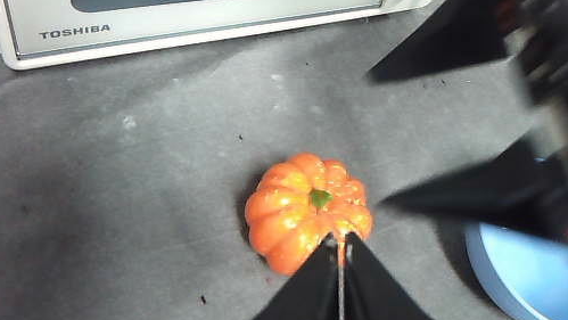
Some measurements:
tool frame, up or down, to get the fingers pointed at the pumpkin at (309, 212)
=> Down.
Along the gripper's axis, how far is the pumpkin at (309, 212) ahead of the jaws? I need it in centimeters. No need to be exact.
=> 19 cm.
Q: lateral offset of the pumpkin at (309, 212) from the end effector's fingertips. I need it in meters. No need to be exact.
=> 0.02 m left.
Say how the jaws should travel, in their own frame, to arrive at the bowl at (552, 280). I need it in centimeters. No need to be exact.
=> 17 cm right, then 19 cm down, then 24 cm forward.
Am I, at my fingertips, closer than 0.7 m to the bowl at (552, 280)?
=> Yes.
